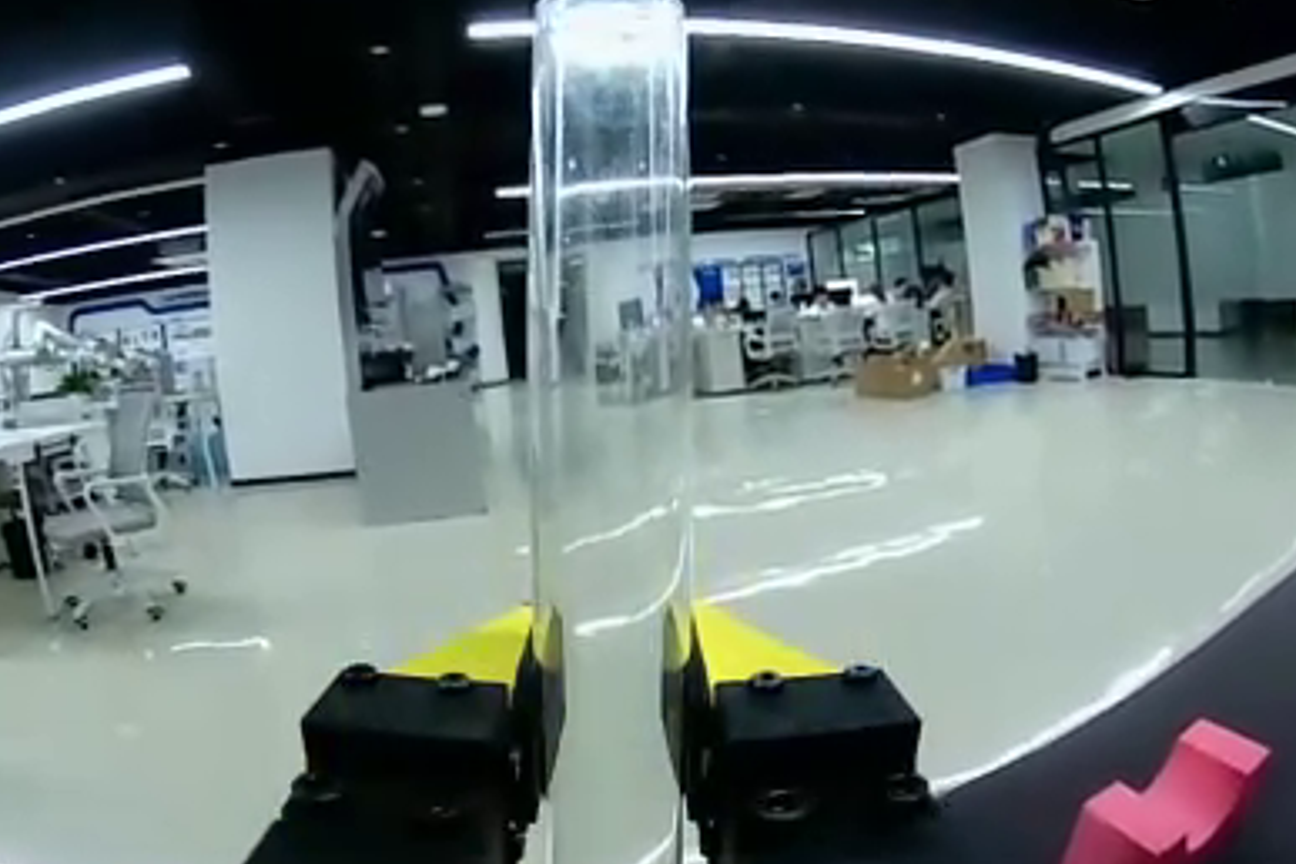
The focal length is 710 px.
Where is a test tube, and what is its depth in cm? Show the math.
Pixel: (614, 128)
Edges: (534, 532), (688, 532)
Span in the image = 688 - 534 = 154 px
Actual span ≈ 2.1 cm
Distance = focal length * actual span / span in the image = 710 * 2.1 / 154 = 9.7 cm
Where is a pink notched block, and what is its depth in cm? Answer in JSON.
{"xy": [1133, 838], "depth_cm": 14.1}
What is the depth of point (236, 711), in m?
1.59
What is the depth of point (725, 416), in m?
5.55
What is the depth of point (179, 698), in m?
1.61
